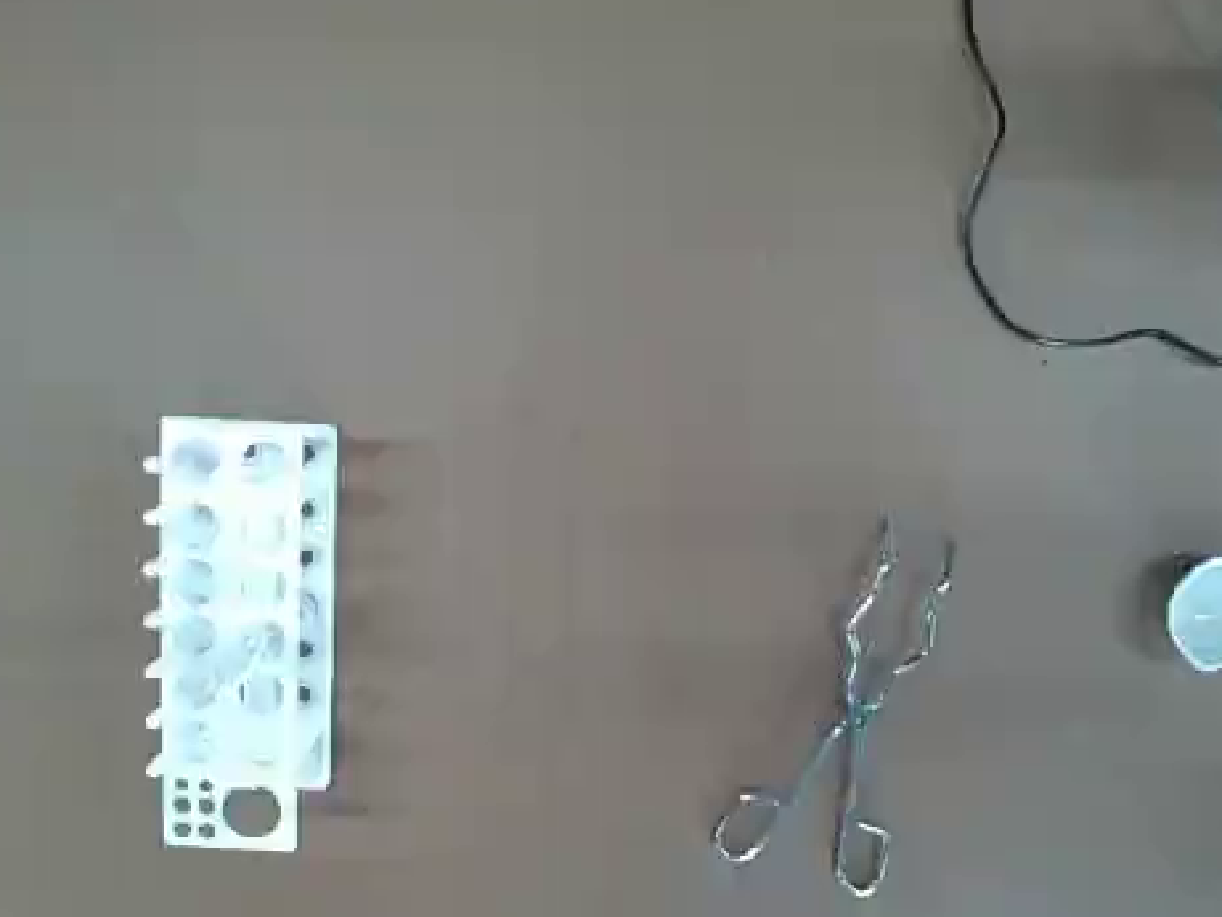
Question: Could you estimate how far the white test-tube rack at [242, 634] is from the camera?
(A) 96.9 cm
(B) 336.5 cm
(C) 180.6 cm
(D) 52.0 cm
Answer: D

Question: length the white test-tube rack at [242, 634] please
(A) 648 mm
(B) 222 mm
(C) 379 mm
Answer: B

